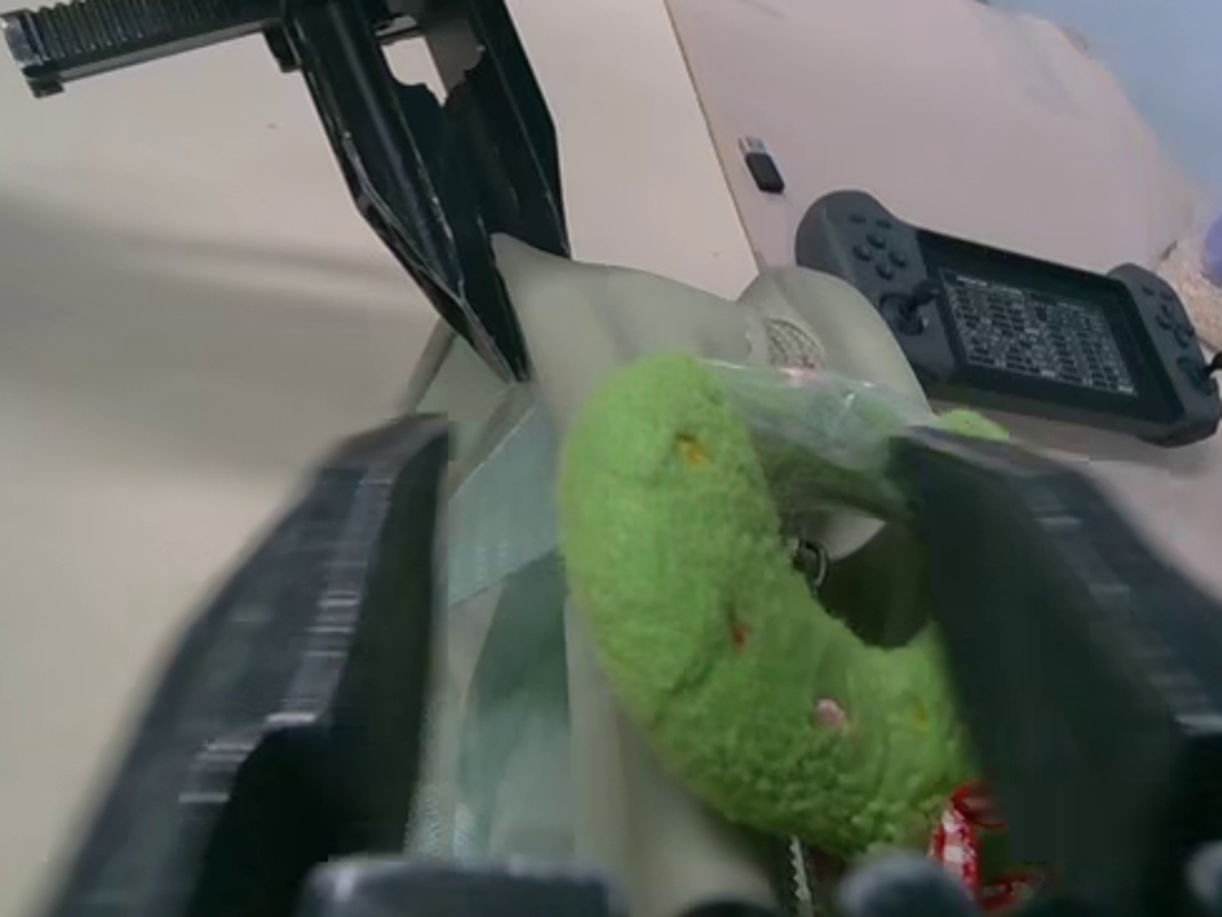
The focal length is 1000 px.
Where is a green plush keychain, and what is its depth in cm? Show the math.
Pixel: (822, 740)
Edge pixels: (573, 428), (921, 845)
Span in the image = sqrt((921 - 573)**2 + (845 - 428)**2) = 543 px
True span ~ 4.8 cm
Depth = focal length * true span / span in the image = 1000 * 4.8 / 543 = 8.8 cm
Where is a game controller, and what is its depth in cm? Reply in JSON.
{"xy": [1000, 329], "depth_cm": 41.9}
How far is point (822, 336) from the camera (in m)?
0.155
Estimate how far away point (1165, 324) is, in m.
0.459
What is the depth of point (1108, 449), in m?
0.446
